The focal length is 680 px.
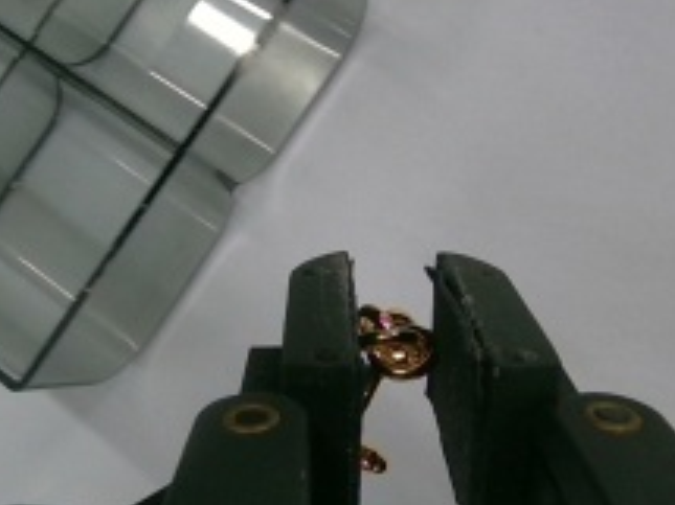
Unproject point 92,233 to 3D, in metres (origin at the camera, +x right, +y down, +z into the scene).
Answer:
(-0.065, -0.005, 0.184)

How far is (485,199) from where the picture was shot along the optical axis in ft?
0.567

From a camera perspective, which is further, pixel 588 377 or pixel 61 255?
pixel 61 255

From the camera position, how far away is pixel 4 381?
136 millimetres

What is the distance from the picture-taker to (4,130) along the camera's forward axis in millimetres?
193

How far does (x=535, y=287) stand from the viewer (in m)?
0.167

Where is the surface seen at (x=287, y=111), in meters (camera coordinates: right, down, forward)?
(-0.013, -0.037, 0.181)

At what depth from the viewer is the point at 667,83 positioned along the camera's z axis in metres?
0.171

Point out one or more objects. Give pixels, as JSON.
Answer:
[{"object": "small gold cufflink", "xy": [397, 346]}]

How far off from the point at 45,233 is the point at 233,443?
14.2 cm

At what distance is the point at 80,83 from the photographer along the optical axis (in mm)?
190

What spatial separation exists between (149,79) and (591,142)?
118 millimetres

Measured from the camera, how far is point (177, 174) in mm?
140

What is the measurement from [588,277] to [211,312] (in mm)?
96

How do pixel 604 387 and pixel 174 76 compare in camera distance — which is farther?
pixel 174 76

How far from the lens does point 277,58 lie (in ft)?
0.507

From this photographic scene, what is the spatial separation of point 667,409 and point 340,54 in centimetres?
12.1
